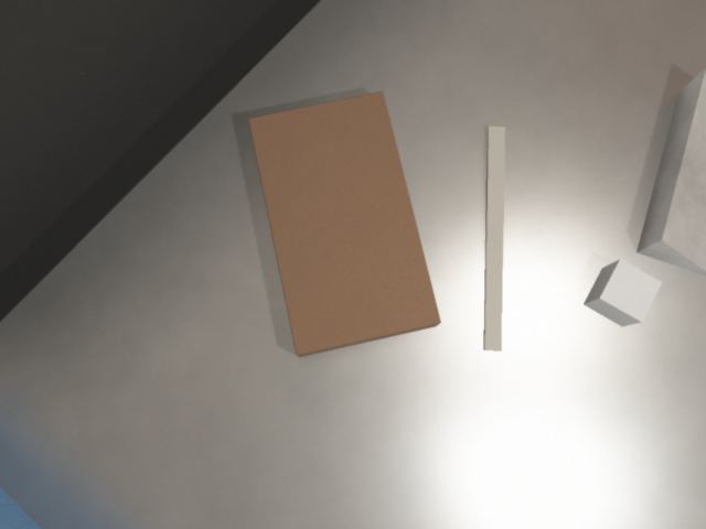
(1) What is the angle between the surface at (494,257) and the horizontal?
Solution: 0 deg.
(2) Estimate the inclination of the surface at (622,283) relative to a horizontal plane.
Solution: 0 deg.
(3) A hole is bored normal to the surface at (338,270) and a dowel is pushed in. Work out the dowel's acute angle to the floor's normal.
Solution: 0 deg.
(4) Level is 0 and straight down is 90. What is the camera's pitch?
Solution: 79 deg.
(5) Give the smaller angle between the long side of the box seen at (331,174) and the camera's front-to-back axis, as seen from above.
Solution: 14 deg.
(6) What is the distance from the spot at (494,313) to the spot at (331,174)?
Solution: 7 inches.
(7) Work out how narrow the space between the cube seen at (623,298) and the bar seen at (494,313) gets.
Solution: 3 inches.
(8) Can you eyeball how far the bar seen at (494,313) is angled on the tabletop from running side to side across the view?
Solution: 87 deg.
